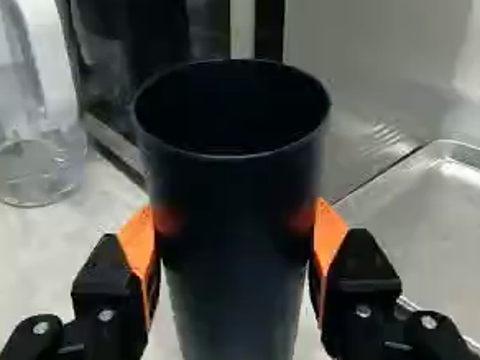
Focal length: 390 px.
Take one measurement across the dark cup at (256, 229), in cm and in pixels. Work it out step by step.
Physical size ≈ 6.0 cm
Opposite edges: (155, 217), (312, 237)
Size in the image = √((312 − 155)² + (237 − 217)²) = 158 px
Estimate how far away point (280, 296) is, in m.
0.160
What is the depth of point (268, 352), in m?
0.182
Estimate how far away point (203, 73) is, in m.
0.169
